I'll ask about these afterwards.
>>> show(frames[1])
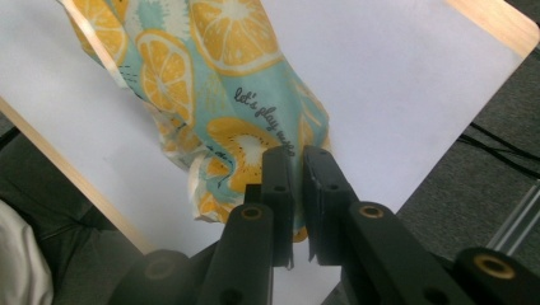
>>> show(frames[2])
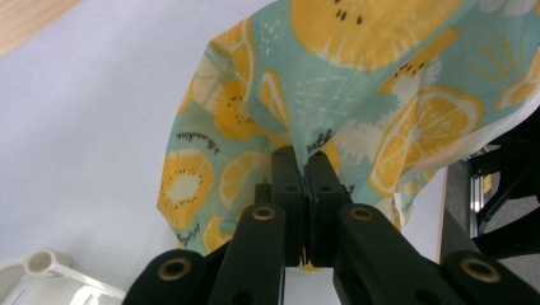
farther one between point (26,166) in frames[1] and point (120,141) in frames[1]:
Point (26,166) in frames[1]
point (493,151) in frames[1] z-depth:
101.6 centimeters
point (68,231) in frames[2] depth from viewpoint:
22.3 centimeters
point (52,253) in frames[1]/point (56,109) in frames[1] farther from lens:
Point (52,253) in frames[1]
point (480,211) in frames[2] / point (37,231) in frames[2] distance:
162.5 centimeters
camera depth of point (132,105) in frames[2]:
28.1 centimeters
